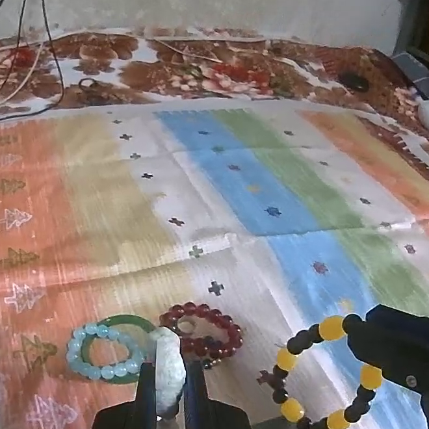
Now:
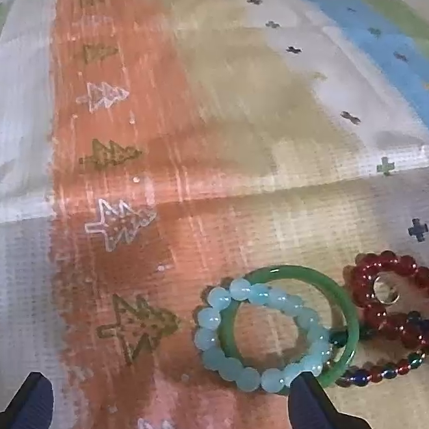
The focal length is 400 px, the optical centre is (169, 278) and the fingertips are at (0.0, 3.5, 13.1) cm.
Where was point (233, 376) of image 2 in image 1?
[87, 374]
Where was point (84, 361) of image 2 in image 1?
[4, 370]
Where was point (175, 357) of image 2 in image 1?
[55, 366]
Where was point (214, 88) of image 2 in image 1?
[87, 210]
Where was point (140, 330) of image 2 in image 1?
[36, 354]
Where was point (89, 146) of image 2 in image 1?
[6, 252]
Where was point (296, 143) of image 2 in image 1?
[134, 243]
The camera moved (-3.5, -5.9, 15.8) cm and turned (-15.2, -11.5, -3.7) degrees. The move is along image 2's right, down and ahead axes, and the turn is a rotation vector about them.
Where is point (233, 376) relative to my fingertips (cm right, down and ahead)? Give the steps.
Match in image 1: (87, 374)
Lens distortion: small
Without the rotation = (87, 374) rotated by (15.2, 11.5, 3.7) degrees = (167, 262)
Shift in y = 262 - 376 = -114 px
Pixels from centre = 262 - 278 = -16 px
Depth = (focal length × move down - pixels from centre × move ahead) / shift = (400 × (-5.9) - (-16) × 15.8) / (-114) = (-2360 - (-252.8)) / (-114) = -2107.2 / (-114) = 18.5 cm
Right of the camera = (x - centre x) × depth / focal length = (233 - 169) × 18.5 / 400 = 3.0 cm
Down from the camera = (y - centre y) × depth / focal length = (376 - 278) × 18.5 / 400 = 4.5 cm
From the fingertips = (right, down, depth) - fingertips = (3.0, 4.5, 18.5) - (0.0, 3.5, 13.1) = (3.0, 1.0, 5.4) cm
Between the fingers? no
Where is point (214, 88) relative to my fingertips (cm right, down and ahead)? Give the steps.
Match in image 1: (87, 210)
Lens distortion: too large to triangulate
Depth ≈ 30.0 cm
Right of the camera ≈ 3.7 cm
Down from the camera ≈ -15.6 cm
From the fingertips = (right, down, depth) - fingertips = (3.7, -15.6, 30.0) - (0.0, 3.5, 13.1) = (3.7, -19.1, 16.9) cm
Between the fingers? no
